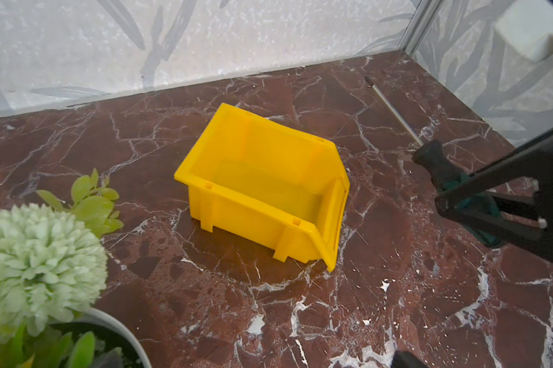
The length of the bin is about 19 centimeters.
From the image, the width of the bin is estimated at 13 centimeters.
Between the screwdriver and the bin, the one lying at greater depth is the bin.
